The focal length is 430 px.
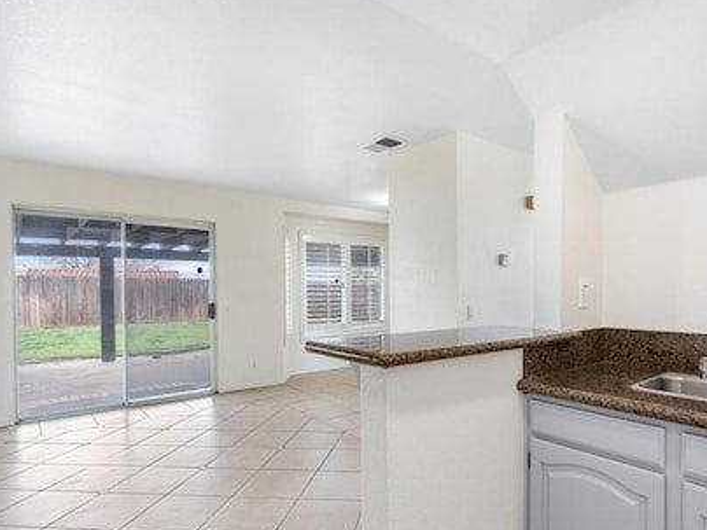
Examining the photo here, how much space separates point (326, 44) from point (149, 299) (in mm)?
3796

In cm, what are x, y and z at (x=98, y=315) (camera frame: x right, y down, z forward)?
(-252, 55, 474)

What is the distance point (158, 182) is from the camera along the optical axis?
16.4 ft

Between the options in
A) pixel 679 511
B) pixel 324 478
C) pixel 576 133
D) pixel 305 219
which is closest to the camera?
pixel 679 511

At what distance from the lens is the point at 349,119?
9.98ft

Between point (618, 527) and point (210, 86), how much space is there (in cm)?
282

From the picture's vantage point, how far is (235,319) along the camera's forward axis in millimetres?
5362

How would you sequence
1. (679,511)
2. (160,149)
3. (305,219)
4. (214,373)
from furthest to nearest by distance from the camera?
(305,219), (214,373), (160,149), (679,511)

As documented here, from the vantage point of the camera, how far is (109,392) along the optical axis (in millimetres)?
4805

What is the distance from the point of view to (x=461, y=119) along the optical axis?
2934 millimetres

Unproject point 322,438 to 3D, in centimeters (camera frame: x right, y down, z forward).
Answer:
(-23, 147, 359)

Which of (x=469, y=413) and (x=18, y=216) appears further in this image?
(x=18, y=216)

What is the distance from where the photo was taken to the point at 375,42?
6.81 feet

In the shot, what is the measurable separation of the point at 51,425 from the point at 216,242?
2340 mm

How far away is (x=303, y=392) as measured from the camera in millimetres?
5202

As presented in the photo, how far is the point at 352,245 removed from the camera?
6598 millimetres

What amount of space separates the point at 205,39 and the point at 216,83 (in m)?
0.44

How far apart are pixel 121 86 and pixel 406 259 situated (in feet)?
7.19

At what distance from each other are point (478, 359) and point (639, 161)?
1206mm

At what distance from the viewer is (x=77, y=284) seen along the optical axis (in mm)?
4659

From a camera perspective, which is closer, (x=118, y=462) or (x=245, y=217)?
(x=118, y=462)

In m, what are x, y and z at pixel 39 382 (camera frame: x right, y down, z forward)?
(-2.95, 1.15, 4.52)

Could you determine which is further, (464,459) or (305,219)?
(305,219)
